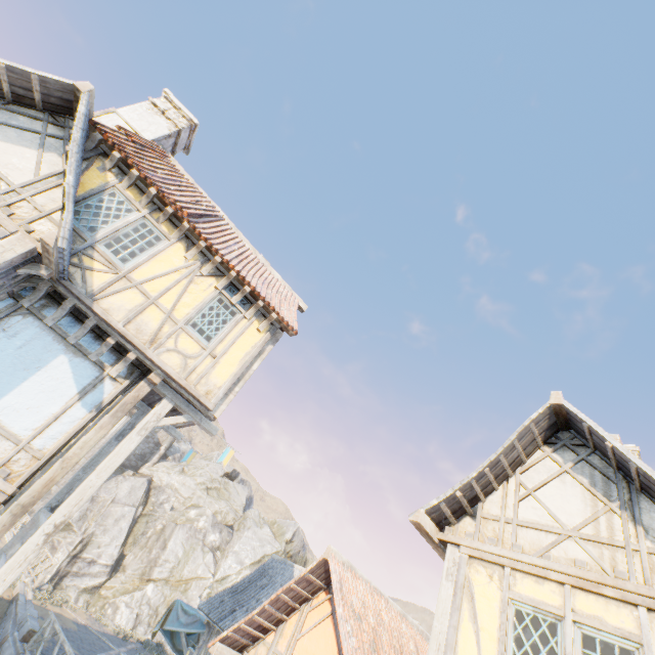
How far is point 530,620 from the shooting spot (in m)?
5.13

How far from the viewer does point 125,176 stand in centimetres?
776

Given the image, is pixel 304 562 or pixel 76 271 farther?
pixel 304 562

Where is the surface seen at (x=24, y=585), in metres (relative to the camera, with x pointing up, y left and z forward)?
(-12.85, 15.09, 16.28)

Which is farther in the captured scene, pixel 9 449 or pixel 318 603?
pixel 318 603

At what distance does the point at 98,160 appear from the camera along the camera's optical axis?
24.7 ft

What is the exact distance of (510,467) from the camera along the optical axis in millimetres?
6770

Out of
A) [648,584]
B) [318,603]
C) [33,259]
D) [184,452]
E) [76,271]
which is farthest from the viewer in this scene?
[184,452]

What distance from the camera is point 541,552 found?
5.63 meters

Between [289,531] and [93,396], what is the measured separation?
37781mm

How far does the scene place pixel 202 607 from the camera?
13086 millimetres

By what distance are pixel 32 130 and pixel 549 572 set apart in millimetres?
12603

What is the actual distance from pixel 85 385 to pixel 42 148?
4.87 metres

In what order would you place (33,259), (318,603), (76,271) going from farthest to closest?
(318,603)
(76,271)
(33,259)

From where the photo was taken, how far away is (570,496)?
604 centimetres

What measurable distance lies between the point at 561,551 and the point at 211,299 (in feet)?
28.4

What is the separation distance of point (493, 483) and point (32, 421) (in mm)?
8966

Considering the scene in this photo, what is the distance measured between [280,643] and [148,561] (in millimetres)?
31845

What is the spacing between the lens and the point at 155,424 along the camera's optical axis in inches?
278

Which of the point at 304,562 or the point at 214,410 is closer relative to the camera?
the point at 214,410

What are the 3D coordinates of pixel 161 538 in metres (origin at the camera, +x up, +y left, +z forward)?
(-21.80, 17.15, 33.78)

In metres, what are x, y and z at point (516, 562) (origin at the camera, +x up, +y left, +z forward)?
(-4.10, -3.30, 5.72)

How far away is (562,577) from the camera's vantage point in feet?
17.3
